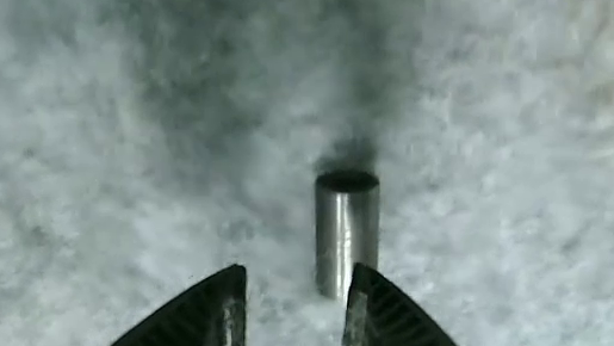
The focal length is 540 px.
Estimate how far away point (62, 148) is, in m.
0.129
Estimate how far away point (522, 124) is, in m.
0.164
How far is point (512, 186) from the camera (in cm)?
17.1
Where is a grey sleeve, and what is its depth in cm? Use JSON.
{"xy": [346, 233], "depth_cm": 14.4}
